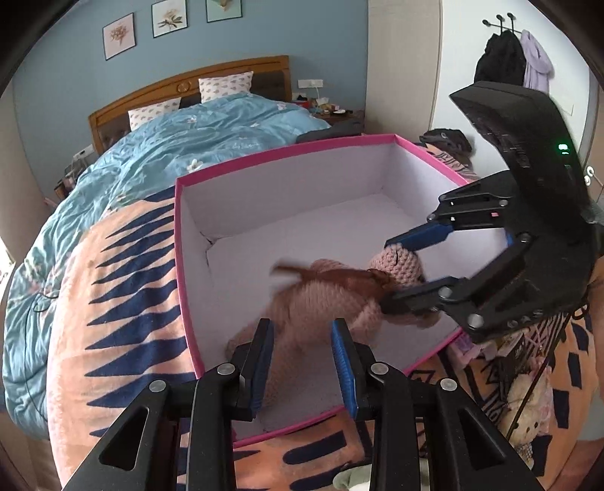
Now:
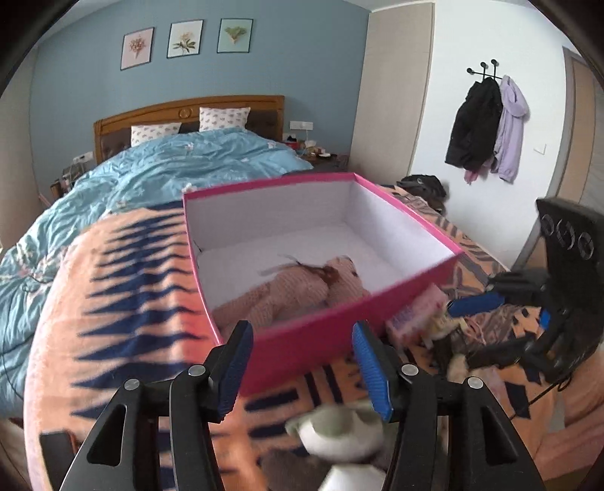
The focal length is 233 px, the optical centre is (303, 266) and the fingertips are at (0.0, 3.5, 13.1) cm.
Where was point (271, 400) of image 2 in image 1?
[313, 449]
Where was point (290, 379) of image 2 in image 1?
[336, 421]
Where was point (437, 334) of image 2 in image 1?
[502, 349]
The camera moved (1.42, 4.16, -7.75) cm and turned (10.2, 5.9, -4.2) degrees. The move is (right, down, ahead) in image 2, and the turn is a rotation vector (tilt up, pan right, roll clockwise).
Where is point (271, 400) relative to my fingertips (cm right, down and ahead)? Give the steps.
Match in image 1: (313, 449)
Lens distortion: too large to triangulate
Depth ≈ 19.2 cm
Right of the camera ≈ -3.0 cm
Down from the camera ≈ 12.6 cm
Offset = (right, down, depth) - fingertips = (-3.0, 12.6, 19.2) - (0.0, 3.5, 13.1) = (-3.0, 9.1, 6.1) cm
Between the fingers? no
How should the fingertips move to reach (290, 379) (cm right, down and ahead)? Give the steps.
Match in image 1: (336, 421)
Lens distortion: too large to triangulate
Depth ≈ 20.6 cm
Right of the camera ≈ -1.2 cm
Down from the camera ≈ 10.8 cm
Offset = (right, down, depth) - fingertips = (-1.2, 10.8, 20.6) - (0.0, 3.5, 13.1) = (-1.2, 7.3, 7.5) cm
Between the fingers? no
